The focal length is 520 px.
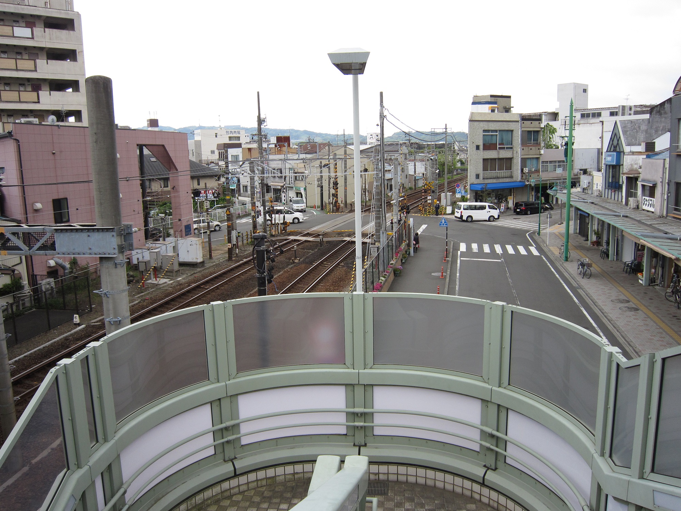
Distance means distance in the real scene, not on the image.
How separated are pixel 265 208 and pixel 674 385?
70.1 feet

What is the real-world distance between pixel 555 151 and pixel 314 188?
24.5 meters

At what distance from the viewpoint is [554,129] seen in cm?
5862

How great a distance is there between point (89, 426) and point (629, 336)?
47.9 feet

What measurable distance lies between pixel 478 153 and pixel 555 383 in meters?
44.3

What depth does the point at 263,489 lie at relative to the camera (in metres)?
5.50

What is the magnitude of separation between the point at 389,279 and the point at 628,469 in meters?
16.9

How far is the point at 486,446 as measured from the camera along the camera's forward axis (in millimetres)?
5281

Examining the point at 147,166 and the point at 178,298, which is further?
the point at 147,166

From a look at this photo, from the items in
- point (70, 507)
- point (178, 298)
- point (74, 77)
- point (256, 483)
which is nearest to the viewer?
point (70, 507)

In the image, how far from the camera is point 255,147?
64438mm

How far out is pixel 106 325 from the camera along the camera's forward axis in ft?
27.1

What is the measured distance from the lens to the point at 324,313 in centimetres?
568

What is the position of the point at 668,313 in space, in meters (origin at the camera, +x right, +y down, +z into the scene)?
(10.61, 1.87, 16.66)

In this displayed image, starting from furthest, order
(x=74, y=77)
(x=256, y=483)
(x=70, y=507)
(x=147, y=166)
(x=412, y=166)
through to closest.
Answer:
1. (x=412, y=166)
2. (x=147, y=166)
3. (x=74, y=77)
4. (x=256, y=483)
5. (x=70, y=507)

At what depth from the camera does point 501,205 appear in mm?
47312

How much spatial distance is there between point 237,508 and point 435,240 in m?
27.5

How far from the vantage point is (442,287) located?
20.3 m

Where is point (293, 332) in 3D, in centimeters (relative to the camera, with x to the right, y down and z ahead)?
(-52, 85, 568)

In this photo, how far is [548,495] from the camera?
15.8 feet

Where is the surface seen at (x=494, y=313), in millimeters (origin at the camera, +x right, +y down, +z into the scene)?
(1527, 576, 5117)

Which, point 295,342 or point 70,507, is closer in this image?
point 70,507
